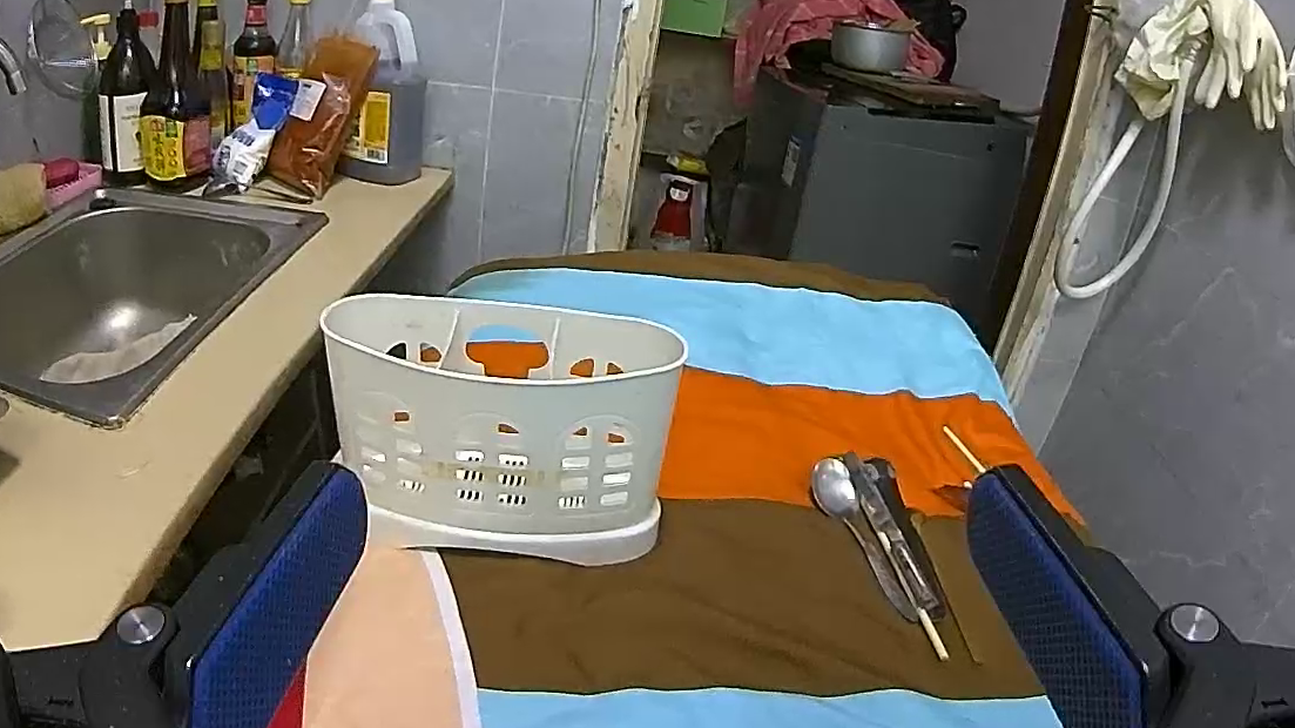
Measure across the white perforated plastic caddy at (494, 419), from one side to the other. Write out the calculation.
Actual span ≈ 13.6 cm
Edge pixels: (481, 549), (507, 304)
Span in pixels = √((507 - 481)² + (549 - 304)²) = 246 px
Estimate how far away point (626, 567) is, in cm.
38.3
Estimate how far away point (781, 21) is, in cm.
192.0
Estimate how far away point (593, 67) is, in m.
0.94
